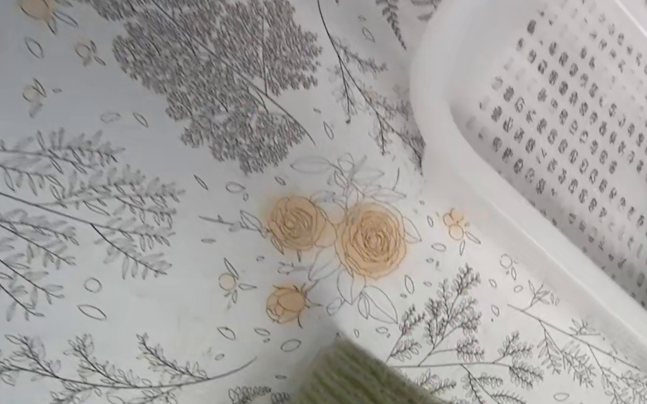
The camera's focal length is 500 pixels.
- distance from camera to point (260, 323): 10.2 in
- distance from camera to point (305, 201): 10.9 in
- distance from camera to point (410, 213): 11.3 in
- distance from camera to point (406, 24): 12.2 in
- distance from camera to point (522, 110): 12.3 in
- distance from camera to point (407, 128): 11.7 in
